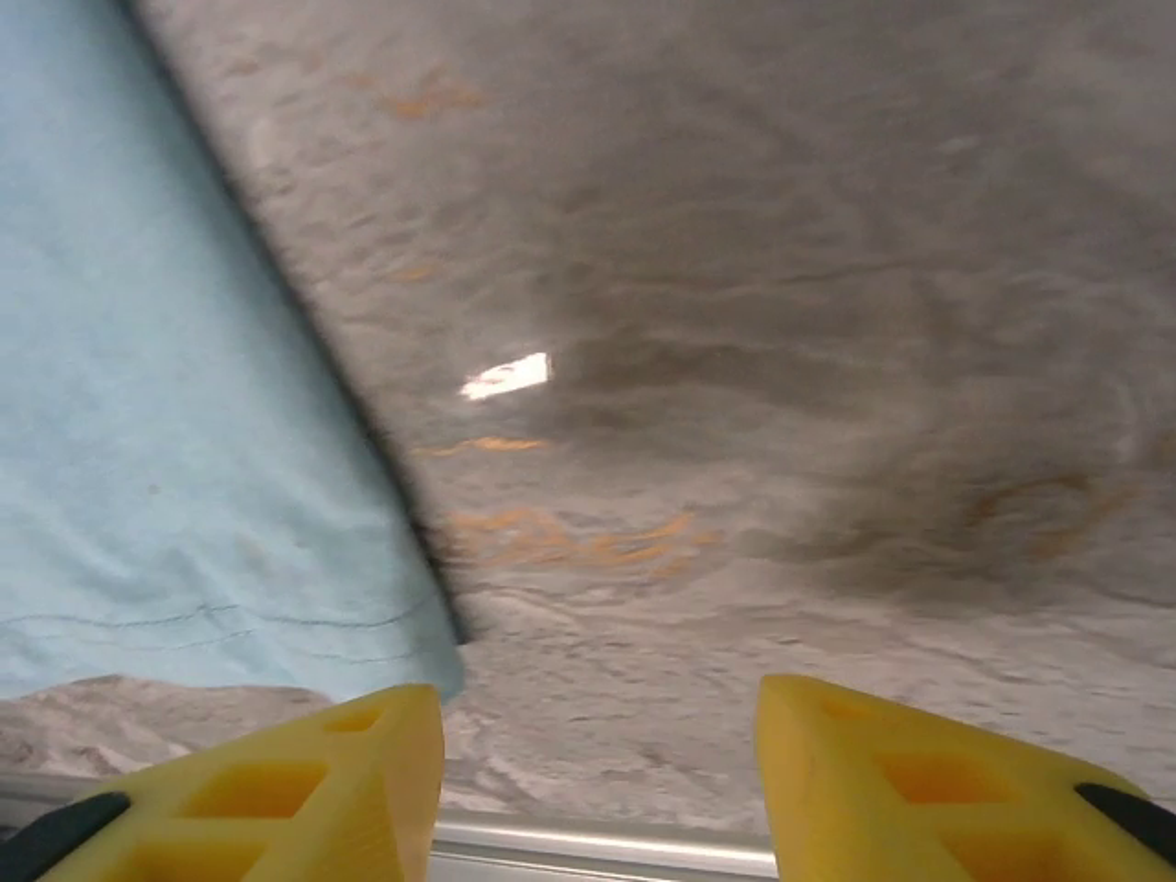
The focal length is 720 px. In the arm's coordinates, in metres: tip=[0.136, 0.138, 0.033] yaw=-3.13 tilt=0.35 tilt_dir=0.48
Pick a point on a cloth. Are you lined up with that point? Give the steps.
Cloth: pixel (206, 531)
Where the gripper would land: (645, 580)
Gap right in the picture ≈ -0.085 m
Gap up in the picture ≈ -0.007 m, after correcting for the viewing angle (in raw pixels, the point is above the landing spot)
Picture right, in the arm's axes = (cos(yaw), sin(yaw)) = (cos(-3.13), sin(-3.13)) = (-1.000, -0.012)
Picture up, in the arm's axes = (-sin(yaw), cos(yaw)) = (0.012, -1.000)
Move = gap right × picture right + gap up × picture up = -0.085 × (-1.000, -0.012) + (-0.007) × (0.012, -1.000) = (0.085, 0.008) m
Target = tip + move = (0.136, 0.138) + (0.085, 0.008) = (0.221, 0.146) m
Length of the move = √(0.085² + 0.008²) = 0.085 m
Lined up (within 0.02 m)? 0.085 ≥ 0.02, so no
